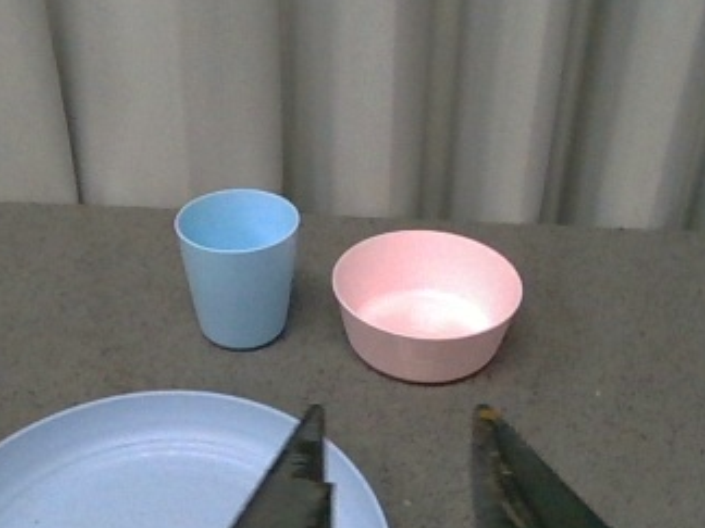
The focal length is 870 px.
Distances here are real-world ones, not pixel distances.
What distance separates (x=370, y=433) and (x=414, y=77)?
29.7 centimetres

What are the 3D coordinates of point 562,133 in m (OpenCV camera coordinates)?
(0.167, -0.105, 0.700)

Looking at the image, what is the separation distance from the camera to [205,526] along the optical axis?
1.399ft

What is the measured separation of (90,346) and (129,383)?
0.161 feet

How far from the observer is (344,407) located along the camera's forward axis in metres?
0.51

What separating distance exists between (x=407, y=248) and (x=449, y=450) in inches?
6.35

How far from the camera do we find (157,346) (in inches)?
21.94

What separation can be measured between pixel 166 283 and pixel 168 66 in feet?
0.55

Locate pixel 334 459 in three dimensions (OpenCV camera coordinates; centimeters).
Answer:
(-1.0, 9.8, 43.8)

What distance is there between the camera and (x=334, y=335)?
0.57 metres

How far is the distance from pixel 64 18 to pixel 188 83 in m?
0.11

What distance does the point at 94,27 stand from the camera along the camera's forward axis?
641 millimetres

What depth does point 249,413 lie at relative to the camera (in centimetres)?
46.4

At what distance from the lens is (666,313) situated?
0.60 m

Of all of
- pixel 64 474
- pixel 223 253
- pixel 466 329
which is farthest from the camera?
pixel 466 329

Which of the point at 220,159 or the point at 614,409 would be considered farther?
the point at 220,159

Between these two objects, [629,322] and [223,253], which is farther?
[629,322]

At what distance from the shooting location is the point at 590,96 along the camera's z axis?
2.260ft

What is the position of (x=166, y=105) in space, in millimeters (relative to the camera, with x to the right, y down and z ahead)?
(-146, -124, 666)

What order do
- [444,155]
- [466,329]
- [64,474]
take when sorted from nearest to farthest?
1. [64,474]
2. [466,329]
3. [444,155]

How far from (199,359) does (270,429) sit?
108mm

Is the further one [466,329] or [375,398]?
[466,329]

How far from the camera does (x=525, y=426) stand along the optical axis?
1.651ft
